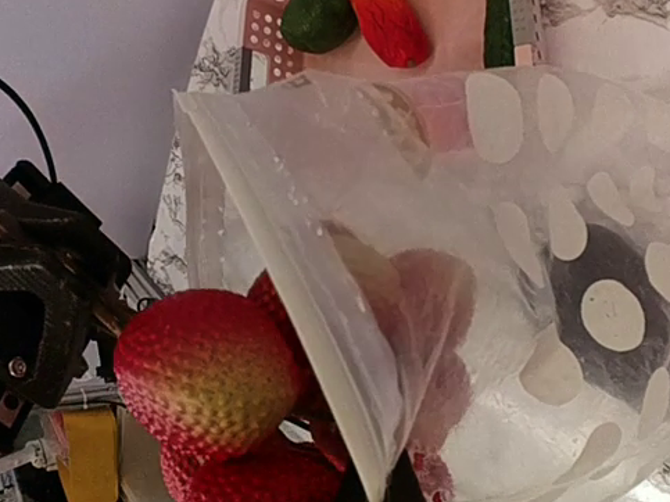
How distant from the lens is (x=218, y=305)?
9.1 cm

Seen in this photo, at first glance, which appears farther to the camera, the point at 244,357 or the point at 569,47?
the point at 569,47

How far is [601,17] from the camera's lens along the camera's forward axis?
28.4 cm

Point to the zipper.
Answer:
[287,279]

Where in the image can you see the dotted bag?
(541,165)

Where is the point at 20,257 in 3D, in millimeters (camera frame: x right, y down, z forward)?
(-74, 2, 96)

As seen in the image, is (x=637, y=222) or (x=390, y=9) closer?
(x=637, y=222)

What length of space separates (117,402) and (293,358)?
3.105 feet

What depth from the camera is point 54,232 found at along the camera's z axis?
0.352ft

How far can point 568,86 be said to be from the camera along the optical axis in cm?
25.5

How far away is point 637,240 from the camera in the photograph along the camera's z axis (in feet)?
0.815

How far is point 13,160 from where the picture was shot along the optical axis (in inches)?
23.96

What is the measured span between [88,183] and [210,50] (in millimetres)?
295

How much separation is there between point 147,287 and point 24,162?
0.633m

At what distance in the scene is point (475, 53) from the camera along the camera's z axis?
35.4cm

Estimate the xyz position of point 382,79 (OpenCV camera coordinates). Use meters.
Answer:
(0.043, -0.158, 0.421)

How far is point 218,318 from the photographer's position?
89 millimetres

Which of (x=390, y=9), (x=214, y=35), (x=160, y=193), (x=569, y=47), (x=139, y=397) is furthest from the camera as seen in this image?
(x=160, y=193)
